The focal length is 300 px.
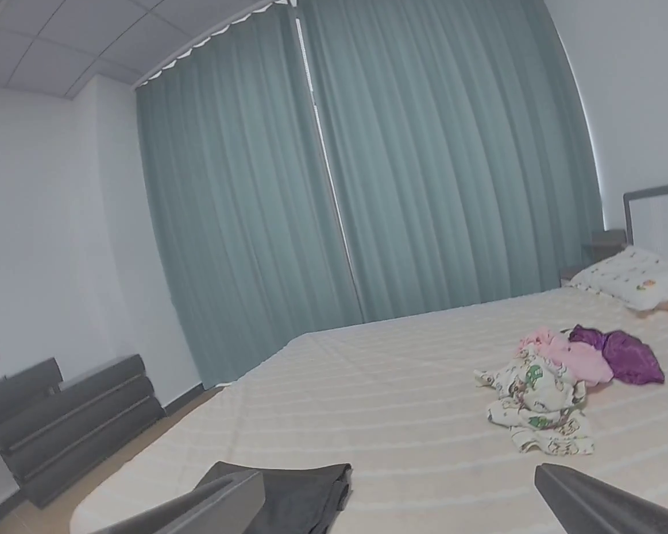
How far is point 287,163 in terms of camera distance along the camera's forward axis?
2.08 metres

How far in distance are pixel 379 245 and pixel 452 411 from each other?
56.63 inches

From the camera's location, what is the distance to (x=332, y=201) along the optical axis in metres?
2.00

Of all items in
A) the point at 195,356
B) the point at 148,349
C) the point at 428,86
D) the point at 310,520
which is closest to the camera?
the point at 310,520

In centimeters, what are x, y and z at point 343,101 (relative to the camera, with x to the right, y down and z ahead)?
(3.3, -109.3, 190.5)

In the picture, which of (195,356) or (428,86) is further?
(195,356)

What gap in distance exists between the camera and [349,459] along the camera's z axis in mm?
497

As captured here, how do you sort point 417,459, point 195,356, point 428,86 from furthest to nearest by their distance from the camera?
point 195,356
point 428,86
point 417,459

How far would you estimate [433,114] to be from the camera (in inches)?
68.26

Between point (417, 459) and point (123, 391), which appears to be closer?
point (417, 459)

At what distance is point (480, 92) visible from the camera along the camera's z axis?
1.62 meters

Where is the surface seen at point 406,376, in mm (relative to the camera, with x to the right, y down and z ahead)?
(206, 317, 805)

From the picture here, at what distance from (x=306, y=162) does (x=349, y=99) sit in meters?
0.50

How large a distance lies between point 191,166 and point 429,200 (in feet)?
6.10

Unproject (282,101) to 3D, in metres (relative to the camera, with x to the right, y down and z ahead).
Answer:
(-0.385, -1.164, 2.044)

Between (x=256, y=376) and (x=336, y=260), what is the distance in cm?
103.6

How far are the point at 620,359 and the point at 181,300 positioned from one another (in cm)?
286.8

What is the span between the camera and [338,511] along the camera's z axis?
1.201ft

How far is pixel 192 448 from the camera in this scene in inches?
26.69

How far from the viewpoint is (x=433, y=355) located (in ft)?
3.00

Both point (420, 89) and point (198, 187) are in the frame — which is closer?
point (420, 89)

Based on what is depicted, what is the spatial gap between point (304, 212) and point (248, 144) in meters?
0.68

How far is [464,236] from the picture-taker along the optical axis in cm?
174.4
